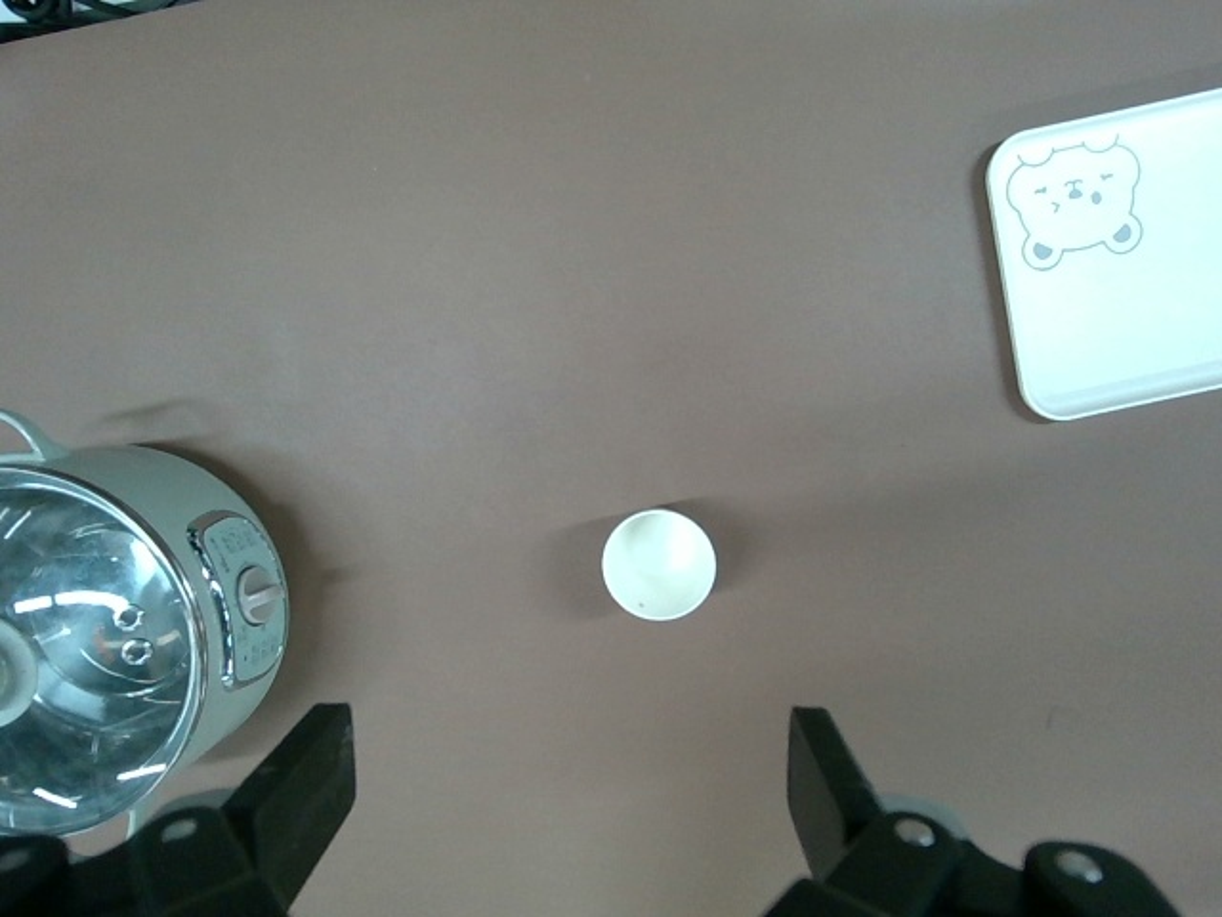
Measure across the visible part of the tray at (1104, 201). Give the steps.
Real size ≈ 22.2 cm
Opposite edges: (1100, 114), (1146, 401)
Apparent size = √((1146 − 1100)² + (401 − 114)²) = 291 px
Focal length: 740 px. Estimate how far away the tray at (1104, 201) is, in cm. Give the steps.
Distance = focal length × real size ÷ apparent size = 740 × 22.2 ÷ 291 = 56.5 cm
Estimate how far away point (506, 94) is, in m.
0.561
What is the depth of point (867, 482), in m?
0.585
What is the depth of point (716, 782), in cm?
60.6
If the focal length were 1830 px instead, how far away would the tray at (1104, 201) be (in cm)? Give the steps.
Distance = focal length × real size ÷ apparent size = 1830 × 22.2 ÷ 291 = 139.6 cm
